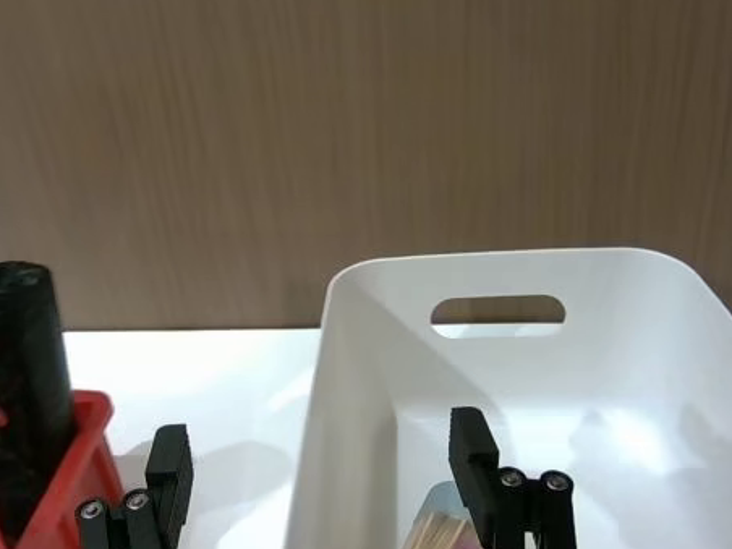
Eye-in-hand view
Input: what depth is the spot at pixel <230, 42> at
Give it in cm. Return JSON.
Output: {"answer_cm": 40.9}
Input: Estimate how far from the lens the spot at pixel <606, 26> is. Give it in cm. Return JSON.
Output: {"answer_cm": 39.1}
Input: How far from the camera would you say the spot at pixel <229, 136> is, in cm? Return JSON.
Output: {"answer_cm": 44.5}
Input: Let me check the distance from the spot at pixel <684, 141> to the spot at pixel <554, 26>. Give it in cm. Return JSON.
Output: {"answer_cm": 11.6}
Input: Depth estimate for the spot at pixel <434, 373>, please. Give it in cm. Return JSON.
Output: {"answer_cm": 42.6}
